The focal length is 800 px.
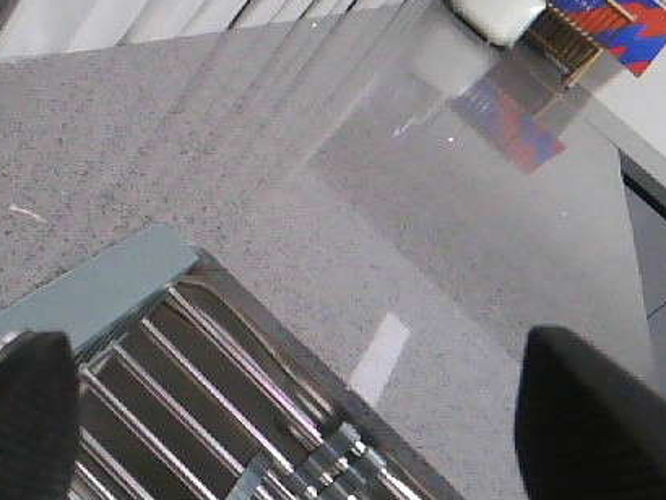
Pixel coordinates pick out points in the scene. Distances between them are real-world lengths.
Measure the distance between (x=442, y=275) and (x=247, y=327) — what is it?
11.75 inches

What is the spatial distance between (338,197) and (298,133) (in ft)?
0.327

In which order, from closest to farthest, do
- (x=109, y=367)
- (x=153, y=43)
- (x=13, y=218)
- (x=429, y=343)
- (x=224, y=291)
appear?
(x=13, y=218), (x=109, y=367), (x=224, y=291), (x=429, y=343), (x=153, y=43)

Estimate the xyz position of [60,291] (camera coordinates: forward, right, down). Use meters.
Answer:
(0.436, -0.148, 0.023)

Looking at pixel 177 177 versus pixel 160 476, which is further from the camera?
pixel 177 177

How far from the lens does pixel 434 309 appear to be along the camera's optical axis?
0.733 metres

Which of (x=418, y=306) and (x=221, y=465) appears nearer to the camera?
(x=221, y=465)

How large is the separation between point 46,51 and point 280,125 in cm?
27.8

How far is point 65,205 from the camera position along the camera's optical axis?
500 millimetres

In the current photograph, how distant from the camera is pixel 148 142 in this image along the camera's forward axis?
0.629 meters

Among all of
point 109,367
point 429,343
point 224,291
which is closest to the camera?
point 109,367

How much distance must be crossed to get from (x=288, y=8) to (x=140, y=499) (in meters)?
0.762

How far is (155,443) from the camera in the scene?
483 mm

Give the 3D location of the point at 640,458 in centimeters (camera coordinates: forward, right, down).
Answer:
(8.7, 3.2, 2.1)

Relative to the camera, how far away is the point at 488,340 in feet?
2.475

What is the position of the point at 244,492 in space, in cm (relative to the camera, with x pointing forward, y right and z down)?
(50.5, -5.5, 14.8)

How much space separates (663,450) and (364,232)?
2.202 feet

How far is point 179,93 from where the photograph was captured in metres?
0.720

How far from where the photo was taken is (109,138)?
1.941 feet

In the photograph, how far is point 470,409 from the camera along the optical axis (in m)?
0.638

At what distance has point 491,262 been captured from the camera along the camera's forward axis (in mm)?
919

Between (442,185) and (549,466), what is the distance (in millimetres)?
913

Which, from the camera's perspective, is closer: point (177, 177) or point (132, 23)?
point (177, 177)
